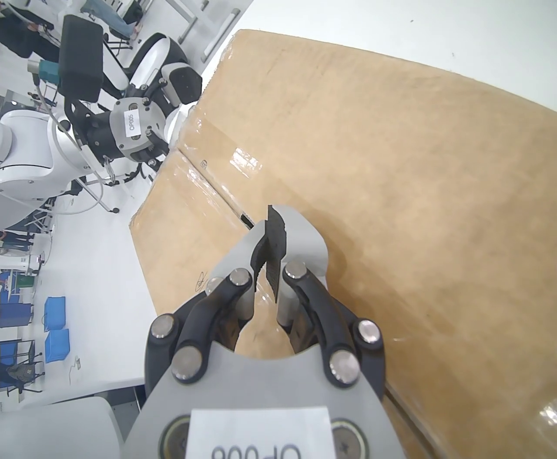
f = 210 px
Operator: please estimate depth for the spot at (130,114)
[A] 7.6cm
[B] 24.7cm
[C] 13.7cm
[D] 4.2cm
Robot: [B] 24.7cm
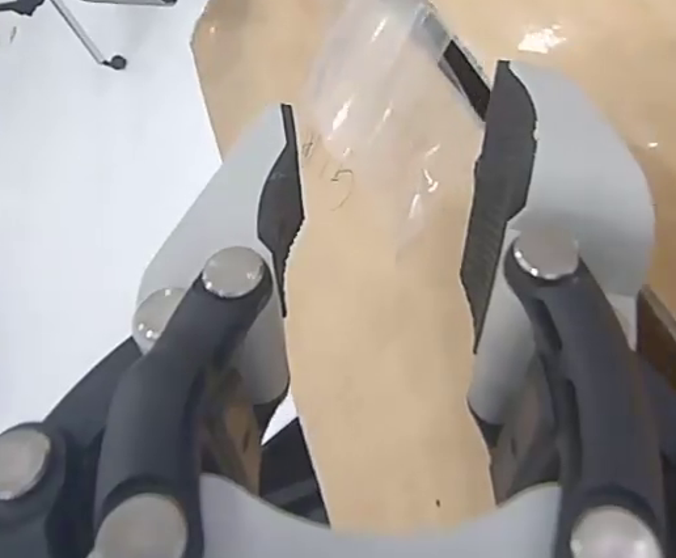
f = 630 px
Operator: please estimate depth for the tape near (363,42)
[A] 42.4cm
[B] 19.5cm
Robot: [B] 19.5cm
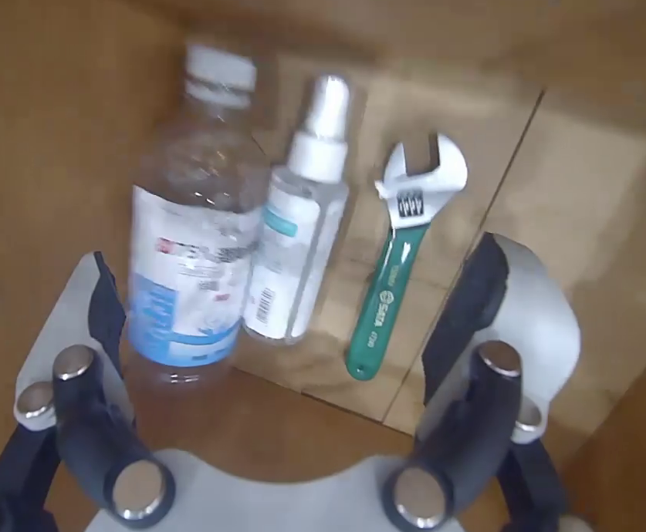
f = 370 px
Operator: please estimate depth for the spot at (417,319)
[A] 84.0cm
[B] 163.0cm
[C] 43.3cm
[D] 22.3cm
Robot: [D] 22.3cm
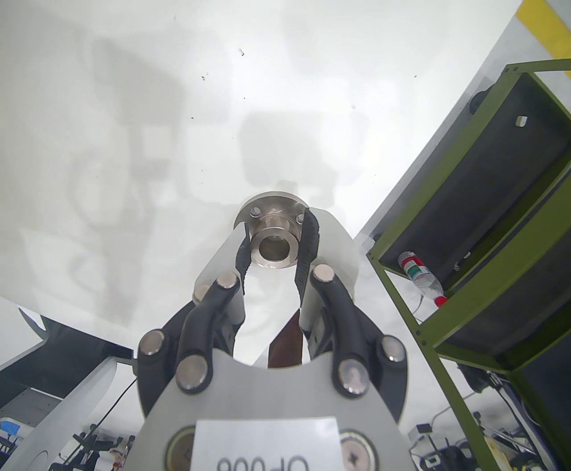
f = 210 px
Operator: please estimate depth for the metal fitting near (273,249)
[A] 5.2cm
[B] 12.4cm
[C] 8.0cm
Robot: [B] 12.4cm
